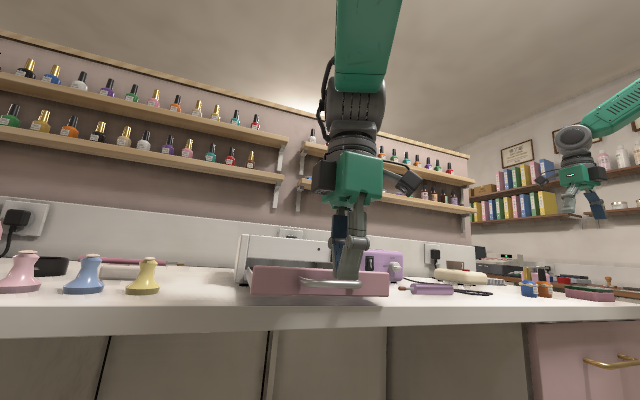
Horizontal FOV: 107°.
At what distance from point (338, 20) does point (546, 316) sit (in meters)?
0.653

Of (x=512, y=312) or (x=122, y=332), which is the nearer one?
(x=122, y=332)

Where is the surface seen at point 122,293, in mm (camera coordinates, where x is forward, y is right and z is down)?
(315, -262, 124)

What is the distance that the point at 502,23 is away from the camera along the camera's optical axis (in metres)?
1.582

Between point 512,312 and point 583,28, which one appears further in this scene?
point 583,28

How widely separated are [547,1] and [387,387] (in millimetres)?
2257

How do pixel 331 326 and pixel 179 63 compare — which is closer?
pixel 331 326

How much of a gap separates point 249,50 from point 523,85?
2395mm

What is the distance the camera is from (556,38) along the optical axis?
1.656m

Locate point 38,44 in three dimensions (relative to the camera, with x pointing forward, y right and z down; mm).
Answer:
(698, -825, -456)

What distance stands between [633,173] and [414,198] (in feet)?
6.975

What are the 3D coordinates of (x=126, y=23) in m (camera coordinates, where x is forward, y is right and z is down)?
(1.799, -1.461, -1.333)

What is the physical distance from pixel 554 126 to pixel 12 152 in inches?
140.61

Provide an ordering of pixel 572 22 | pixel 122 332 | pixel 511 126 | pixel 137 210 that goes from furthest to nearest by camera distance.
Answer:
pixel 511 126, pixel 572 22, pixel 137 210, pixel 122 332

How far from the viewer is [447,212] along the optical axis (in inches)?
44.57

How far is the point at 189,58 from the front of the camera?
2.095 m

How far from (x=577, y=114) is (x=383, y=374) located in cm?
284.0

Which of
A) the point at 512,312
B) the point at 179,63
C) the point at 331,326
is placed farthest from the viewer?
the point at 179,63

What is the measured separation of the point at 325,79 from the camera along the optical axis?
0.981 feet

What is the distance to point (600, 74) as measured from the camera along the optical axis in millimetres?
1927

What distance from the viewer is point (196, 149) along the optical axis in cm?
80.3

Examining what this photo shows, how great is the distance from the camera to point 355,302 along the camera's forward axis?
14.75 inches

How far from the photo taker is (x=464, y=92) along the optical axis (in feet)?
7.386
